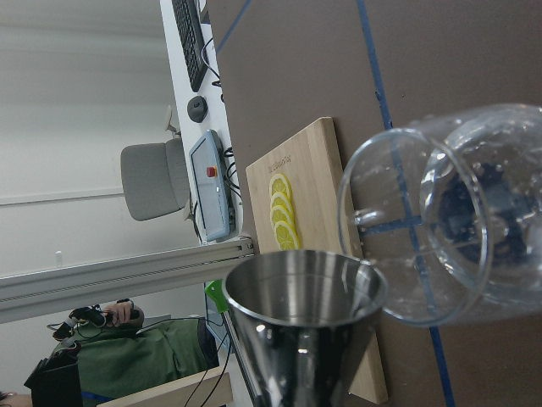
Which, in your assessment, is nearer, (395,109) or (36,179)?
(395,109)

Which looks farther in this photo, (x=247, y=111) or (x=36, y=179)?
(x=36, y=179)

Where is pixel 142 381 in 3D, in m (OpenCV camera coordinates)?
(-0.489, 0.669, 1.494)

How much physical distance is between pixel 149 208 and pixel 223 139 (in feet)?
3.72

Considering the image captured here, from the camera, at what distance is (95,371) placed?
1.49 meters

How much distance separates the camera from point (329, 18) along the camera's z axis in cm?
45.3

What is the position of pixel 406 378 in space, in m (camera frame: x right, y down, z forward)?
(0.141, 0.179, 0.409)

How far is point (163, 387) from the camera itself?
123.0 centimetres

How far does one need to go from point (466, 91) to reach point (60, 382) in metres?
1.20

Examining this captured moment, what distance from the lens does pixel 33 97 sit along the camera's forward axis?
2398 mm

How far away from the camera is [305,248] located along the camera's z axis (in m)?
0.53

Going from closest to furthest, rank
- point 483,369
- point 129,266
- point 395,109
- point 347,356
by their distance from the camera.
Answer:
1. point 347,356
2. point 483,369
3. point 395,109
4. point 129,266

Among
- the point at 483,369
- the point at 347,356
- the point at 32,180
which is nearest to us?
the point at 347,356

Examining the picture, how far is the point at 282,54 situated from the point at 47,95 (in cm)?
239.1

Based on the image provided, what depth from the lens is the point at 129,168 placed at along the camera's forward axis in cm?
210.4

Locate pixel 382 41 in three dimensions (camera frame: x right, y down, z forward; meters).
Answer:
(0.109, -0.161, 0.386)

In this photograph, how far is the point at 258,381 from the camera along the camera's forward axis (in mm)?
190

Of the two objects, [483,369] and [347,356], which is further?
[483,369]

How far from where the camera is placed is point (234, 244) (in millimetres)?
689

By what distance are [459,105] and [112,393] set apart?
5.219 feet

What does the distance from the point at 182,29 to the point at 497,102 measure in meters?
1.15

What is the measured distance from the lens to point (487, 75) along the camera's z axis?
297 millimetres

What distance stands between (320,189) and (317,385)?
324 mm
